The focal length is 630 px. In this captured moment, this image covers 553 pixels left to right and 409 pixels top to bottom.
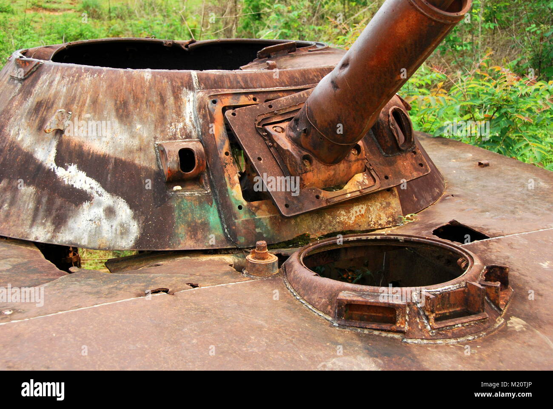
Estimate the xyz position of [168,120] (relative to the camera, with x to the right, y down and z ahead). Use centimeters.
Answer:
(-63, -49, 370)

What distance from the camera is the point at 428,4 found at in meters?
2.49

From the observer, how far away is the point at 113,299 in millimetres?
2869

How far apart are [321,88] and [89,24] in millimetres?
10851

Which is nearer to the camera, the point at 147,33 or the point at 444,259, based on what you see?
the point at 444,259

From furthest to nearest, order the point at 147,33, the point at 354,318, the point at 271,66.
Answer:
the point at 147,33 → the point at 271,66 → the point at 354,318

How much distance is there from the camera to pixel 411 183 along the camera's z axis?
4172 millimetres

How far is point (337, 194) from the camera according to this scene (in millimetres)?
3652

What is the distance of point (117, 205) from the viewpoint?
11.6ft

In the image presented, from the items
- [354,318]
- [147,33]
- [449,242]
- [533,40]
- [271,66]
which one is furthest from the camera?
[147,33]

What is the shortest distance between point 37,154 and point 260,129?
133 centimetres

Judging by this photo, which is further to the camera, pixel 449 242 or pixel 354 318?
pixel 449 242

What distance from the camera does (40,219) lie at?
3.58 meters

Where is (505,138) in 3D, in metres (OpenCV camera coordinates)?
(2.40, -0.69, 6.63)

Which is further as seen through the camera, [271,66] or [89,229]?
[271,66]

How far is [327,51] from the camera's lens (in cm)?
509

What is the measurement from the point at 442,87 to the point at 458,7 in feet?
28.7

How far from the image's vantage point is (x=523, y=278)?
10.1 ft

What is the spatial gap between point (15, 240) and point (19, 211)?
175 mm

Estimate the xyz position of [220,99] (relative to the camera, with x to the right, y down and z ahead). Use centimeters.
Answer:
(-33, -62, 376)

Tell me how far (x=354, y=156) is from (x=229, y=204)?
0.79m

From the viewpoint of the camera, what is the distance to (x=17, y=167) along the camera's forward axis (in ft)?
12.4

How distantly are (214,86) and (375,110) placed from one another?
3.78 ft
